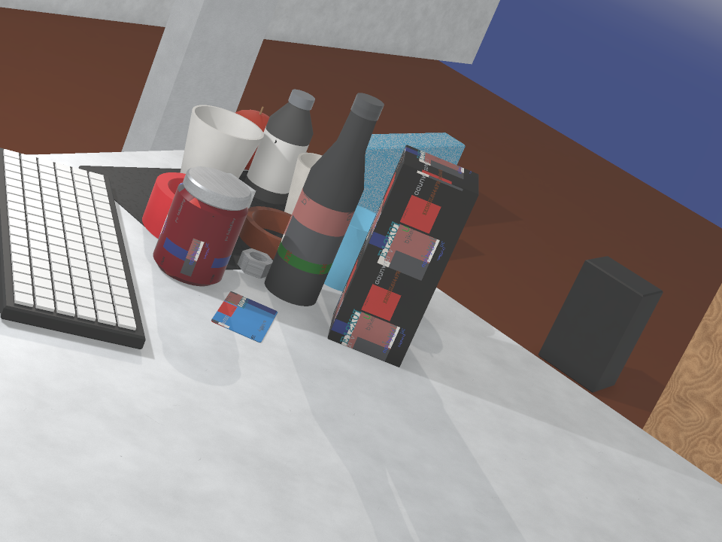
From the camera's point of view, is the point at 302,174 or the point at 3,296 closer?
the point at 3,296

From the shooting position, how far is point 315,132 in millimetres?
5019

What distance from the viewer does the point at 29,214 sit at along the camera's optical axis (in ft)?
4.71

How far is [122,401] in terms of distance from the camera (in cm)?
122.2

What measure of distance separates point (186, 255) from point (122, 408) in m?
0.28

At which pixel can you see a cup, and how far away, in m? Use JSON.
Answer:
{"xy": [218, 143], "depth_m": 1.673}

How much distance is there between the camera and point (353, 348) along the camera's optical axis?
58.72 inches

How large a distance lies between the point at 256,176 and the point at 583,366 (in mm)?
2302

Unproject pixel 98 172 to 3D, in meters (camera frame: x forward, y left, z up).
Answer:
(1.646, 0.300, 0.112)

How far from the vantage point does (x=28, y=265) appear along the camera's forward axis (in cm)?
133.9

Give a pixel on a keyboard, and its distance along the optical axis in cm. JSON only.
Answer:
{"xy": [64, 252], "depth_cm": 139.0}

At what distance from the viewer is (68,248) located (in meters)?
1.40

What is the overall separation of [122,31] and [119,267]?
12.938 ft

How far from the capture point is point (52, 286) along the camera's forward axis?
1.32 m

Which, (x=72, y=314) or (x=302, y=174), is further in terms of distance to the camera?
(x=302, y=174)

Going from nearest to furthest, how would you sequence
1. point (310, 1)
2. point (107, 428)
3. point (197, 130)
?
1. point (107, 428)
2. point (197, 130)
3. point (310, 1)

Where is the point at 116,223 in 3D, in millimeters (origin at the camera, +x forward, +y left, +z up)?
(1507, 255, 50)

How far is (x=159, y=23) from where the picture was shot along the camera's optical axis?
5.44 metres

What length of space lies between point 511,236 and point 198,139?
323.0 cm
